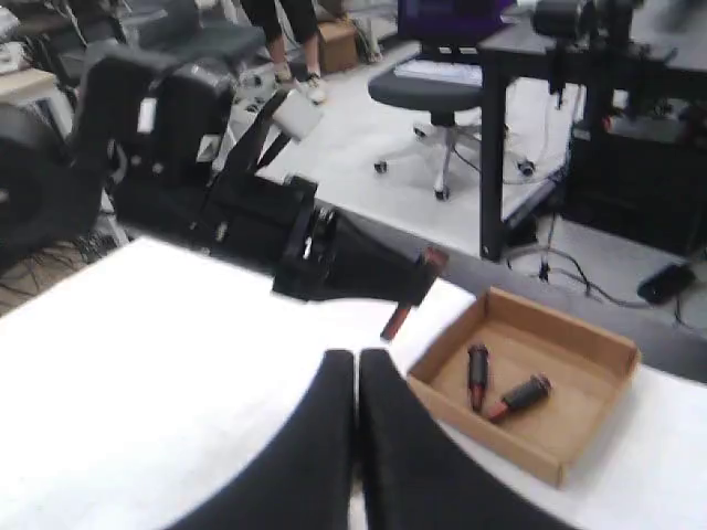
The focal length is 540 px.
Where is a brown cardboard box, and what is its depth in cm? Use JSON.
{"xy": [339, 55], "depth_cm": 338.9}
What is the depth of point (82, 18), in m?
1.84
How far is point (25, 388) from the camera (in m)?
0.62
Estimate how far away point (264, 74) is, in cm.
354.2
